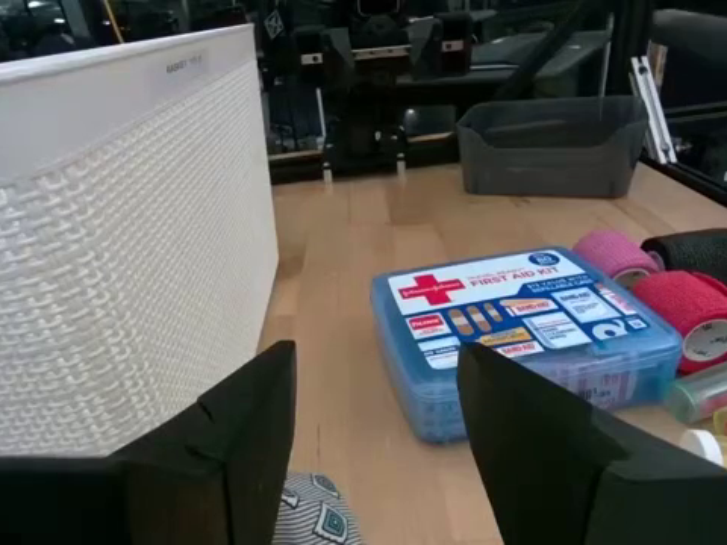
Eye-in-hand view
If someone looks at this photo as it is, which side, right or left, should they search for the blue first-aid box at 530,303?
right
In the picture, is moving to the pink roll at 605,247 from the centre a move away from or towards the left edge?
away from
